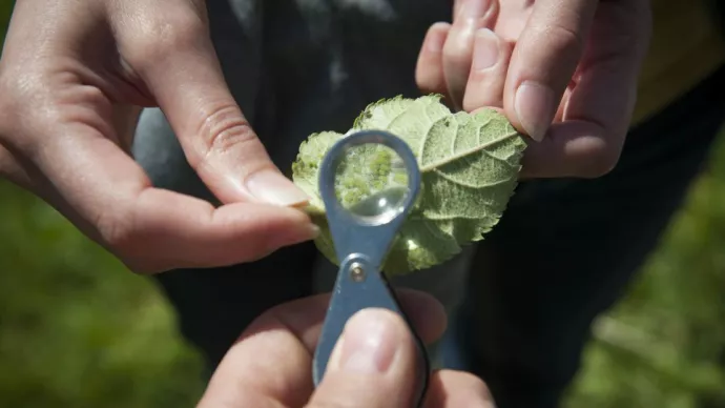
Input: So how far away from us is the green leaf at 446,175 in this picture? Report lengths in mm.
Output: approximately 260 mm
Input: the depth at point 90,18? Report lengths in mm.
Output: approximately 250 mm
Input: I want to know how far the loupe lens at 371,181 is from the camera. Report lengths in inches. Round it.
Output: approximately 10 in
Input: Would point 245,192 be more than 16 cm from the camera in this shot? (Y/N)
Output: Y
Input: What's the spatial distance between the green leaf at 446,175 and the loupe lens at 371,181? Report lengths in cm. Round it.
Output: approximately 2 cm
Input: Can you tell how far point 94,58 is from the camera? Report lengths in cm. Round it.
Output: approximately 25 cm
